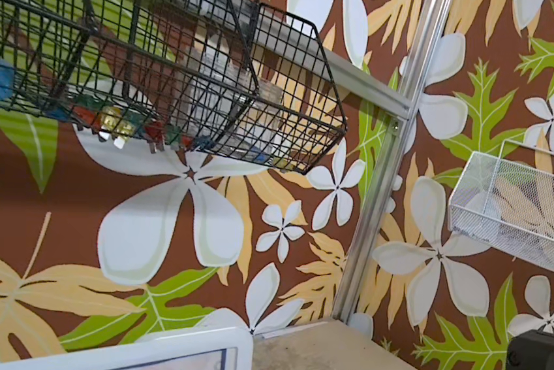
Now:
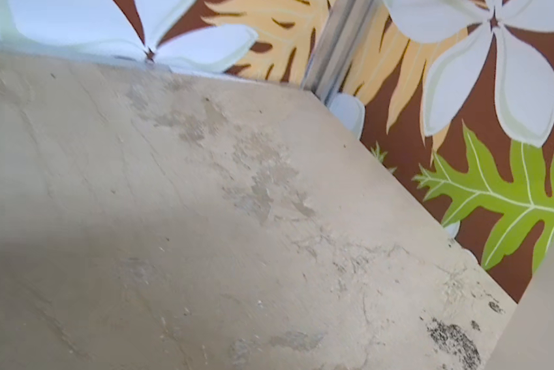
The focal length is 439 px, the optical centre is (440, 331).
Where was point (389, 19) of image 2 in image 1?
[378, 266]
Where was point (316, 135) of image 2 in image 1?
[346, 347]
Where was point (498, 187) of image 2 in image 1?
[466, 346]
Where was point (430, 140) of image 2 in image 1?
[418, 328]
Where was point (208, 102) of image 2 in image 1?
[287, 349]
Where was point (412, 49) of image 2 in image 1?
[395, 279]
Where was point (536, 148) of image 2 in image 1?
[483, 317]
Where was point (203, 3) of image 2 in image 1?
[277, 297]
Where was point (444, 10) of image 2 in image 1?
[409, 255]
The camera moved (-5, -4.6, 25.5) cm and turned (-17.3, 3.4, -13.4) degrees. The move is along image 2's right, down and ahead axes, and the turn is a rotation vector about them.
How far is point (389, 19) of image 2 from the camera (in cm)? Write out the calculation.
In image 1: (378, 266)
Lens distortion: small, but non-square pixels can throw off triangulation
Estimated depth ≈ 54.6 cm
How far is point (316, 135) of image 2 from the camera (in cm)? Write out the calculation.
In image 1: (346, 347)
Lens distortion: small, but non-square pixels can throw off triangulation
Estimated depth ≈ 48.0 cm
